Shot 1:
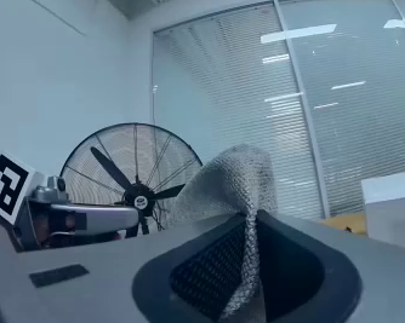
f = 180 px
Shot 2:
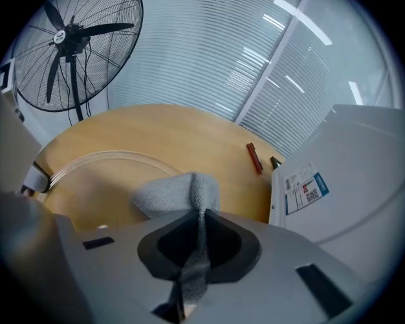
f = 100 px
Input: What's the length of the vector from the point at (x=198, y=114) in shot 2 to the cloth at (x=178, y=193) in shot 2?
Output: Best guess: 348 mm.
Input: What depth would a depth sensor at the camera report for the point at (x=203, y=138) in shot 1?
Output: Looks like 1232 mm.
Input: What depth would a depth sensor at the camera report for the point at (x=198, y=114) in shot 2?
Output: It's 374 mm away.
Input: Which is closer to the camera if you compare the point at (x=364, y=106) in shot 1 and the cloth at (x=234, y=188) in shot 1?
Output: Pretty sure it's the cloth at (x=234, y=188) in shot 1.
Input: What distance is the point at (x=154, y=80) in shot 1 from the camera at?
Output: I'd say 1370 mm.
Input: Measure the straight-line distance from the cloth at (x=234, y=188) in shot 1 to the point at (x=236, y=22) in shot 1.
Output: About 1472 mm.
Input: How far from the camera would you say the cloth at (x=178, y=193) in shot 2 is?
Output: Depth: 120 mm.
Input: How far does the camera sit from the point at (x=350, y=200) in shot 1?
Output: Roughly 897 mm.
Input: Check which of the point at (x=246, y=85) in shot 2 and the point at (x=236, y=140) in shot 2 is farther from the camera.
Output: The farther one is the point at (x=246, y=85) in shot 2.
